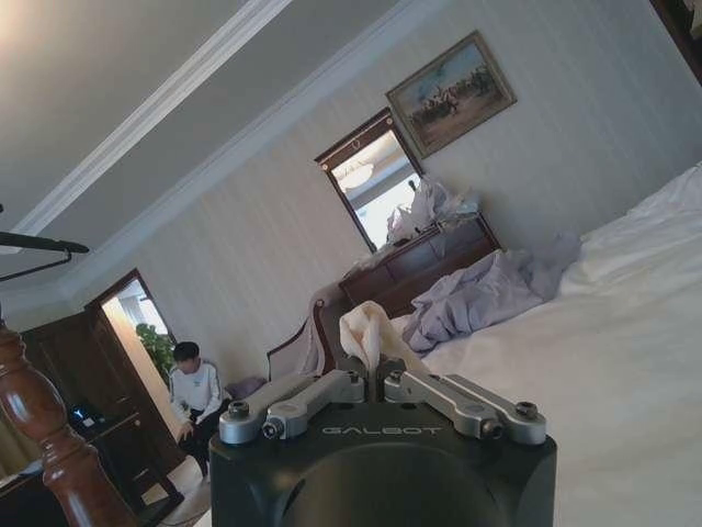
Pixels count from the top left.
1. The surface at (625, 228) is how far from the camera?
Roughly 120.7 centimetres.
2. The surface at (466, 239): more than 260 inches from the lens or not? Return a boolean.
False
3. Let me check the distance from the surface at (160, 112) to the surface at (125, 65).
45.1 centimetres or so.
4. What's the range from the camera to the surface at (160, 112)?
That's 299.1 centimetres.
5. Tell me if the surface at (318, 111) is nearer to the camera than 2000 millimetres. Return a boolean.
False
